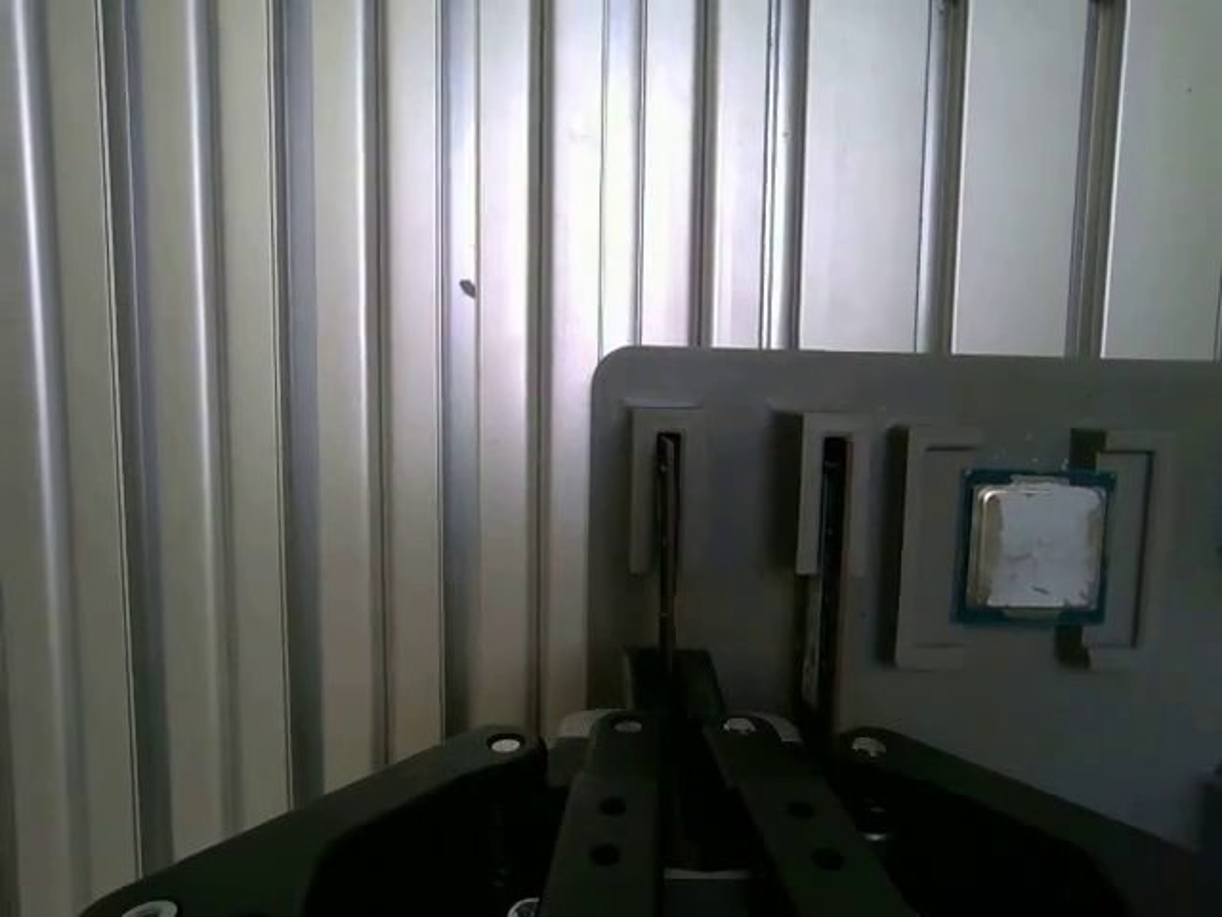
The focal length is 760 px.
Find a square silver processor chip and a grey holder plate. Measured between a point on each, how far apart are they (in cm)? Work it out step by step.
Square silver processor chip: pixel (1037, 526), depth: about 17.4 cm
Grey holder plate: pixel (1100, 715), depth: about 19.1 cm
Offset in the image plane: about 5.6 cm
Depth offset = 19.1 - 17.4 = 1.7 cm
Distance = sqrt(offset in the image plane^2 + depth offset^2) = sqrt(5.6^2 + 1.7^2) = 5.9 cm
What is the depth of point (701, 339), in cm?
18.7
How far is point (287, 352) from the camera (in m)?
0.185
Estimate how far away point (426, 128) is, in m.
0.181
